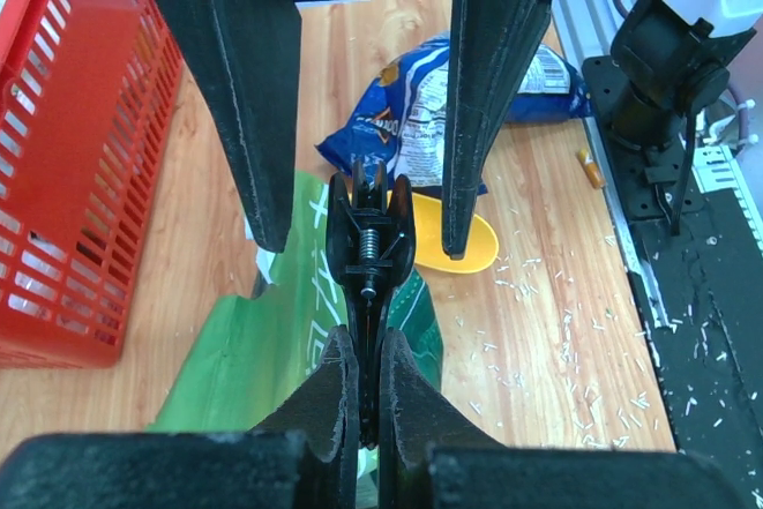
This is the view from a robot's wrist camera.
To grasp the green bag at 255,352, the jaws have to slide left.
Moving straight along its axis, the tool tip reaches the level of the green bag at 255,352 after 6 centimetres.
